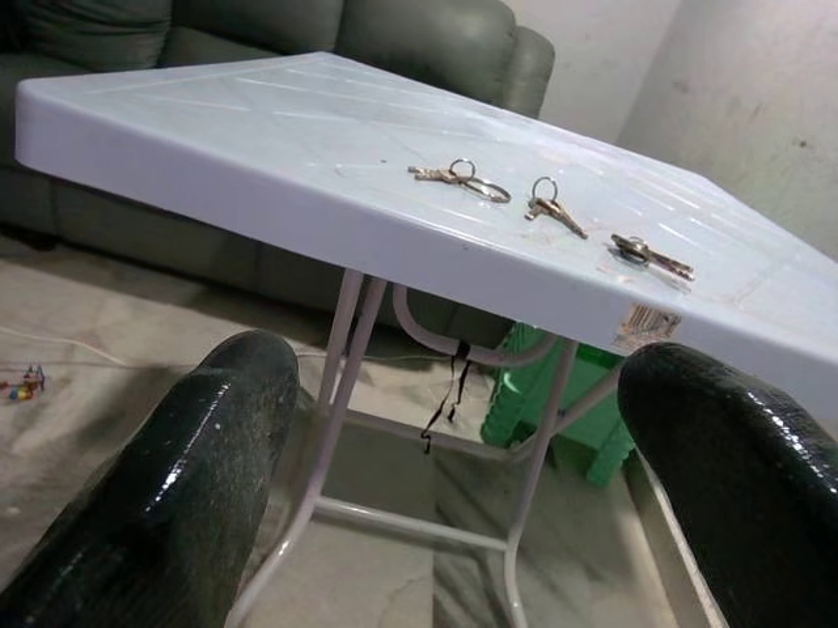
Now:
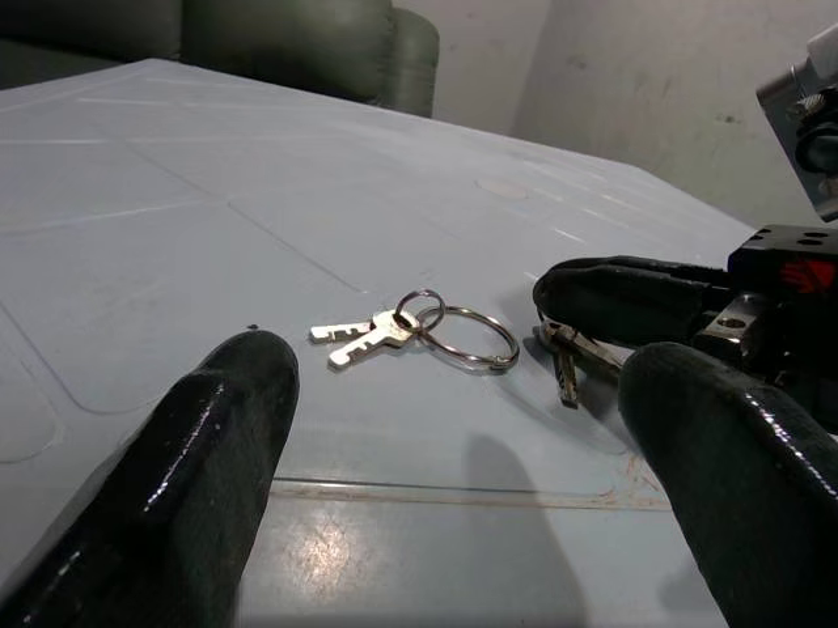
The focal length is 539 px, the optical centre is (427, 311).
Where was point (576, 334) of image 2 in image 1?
[546, 201]
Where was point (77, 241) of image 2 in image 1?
[308, 123]
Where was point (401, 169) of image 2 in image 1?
[482, 134]
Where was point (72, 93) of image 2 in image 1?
[283, 66]
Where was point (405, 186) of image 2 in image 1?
[481, 141]
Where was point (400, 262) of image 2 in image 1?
[461, 164]
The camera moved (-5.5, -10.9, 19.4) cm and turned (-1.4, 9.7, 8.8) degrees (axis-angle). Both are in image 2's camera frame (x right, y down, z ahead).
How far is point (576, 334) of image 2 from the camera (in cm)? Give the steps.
Same point in image 1: (546, 201)
Lens distortion: small
Without the rotation = (546, 201) rotated by (1.4, -9.7, -8.8) degrees = (435, 180)
Shift in y = 180 - 334 = -154 px
Pixels from centre = 180 - 311 = -131 px
Depth = (focal length × move down - pixels from centre × move ahead) / shift = (539 × (-10.9) - (-131) × 19.4) / (-154) = (-5875.1 - (-2541.4)) / (-154) = -3333.7 / (-154) = 21.6 cm
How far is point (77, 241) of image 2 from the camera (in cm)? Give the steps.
Same point in image 1: (308, 123)
Lens distortion: small
Without the rotation = (308, 123) rotated by (1.4, -9.7, -8.8) degrees = (175, 126)
Shift in y = 126 - 241 = -115 px
Pixels from centre = 126 - 311 = -185 px
Depth = (focal length × move down - pixels from centre × move ahead) / shift = (539 × (-10.9) - (-185) × 19.4) / (-115) = (-5875.1 - (-3589)) / (-115) = -2286.1 / (-115) = 19.9 cm
